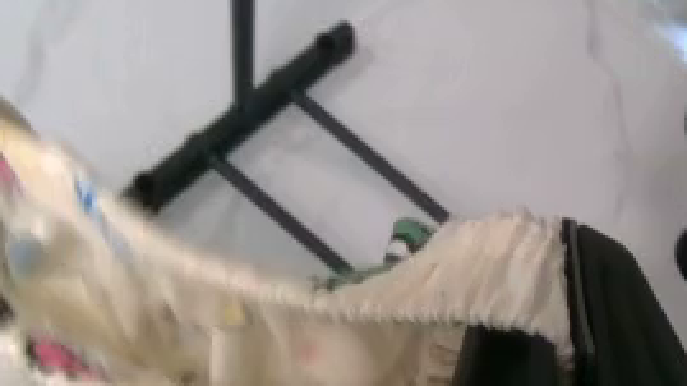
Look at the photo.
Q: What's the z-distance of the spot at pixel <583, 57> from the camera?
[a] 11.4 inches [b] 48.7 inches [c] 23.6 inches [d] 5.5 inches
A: [b]
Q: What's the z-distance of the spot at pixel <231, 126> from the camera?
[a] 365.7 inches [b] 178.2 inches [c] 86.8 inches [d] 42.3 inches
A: [d]
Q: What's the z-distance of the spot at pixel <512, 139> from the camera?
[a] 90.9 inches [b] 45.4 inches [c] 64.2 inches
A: [b]
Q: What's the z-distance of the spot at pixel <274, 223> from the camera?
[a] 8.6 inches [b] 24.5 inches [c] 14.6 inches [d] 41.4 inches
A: [d]
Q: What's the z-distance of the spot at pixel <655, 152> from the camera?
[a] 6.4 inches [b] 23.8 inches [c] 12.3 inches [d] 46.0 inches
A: [d]
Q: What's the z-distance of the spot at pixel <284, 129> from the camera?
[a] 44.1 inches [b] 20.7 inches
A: [a]
